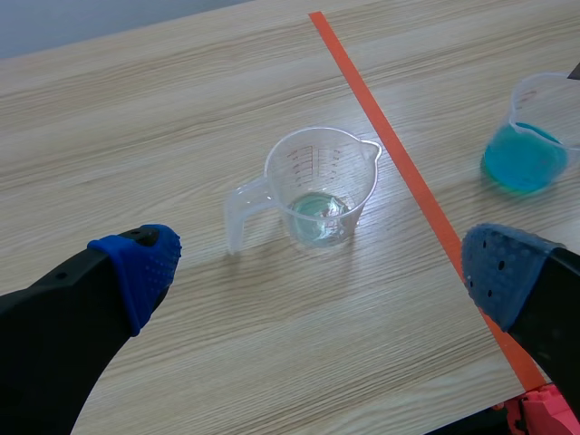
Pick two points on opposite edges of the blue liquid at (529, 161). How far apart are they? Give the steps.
Actual span ≈ 7.0 cm
Endpoints: (493, 138), (555, 178)
Apparent span = √((555 − 493)² + (178 − 138)²) = 74 px
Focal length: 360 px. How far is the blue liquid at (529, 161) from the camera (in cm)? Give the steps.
Depth = focal length × actual span / apparent span = 360 × 7.0 / 74 = 34.1 cm
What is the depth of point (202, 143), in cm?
42.2
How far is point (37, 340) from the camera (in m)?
0.065
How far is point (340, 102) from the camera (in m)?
0.442
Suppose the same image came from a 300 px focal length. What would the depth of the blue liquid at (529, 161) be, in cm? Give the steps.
Depth = focal length × actual span / apparent span = 300 × 7.0 / 74 = 28.4 cm
